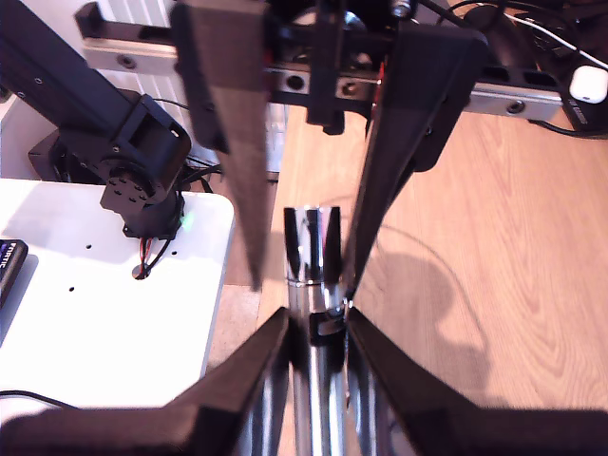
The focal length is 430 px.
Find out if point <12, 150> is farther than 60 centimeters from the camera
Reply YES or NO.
YES

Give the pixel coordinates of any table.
<493, 218>

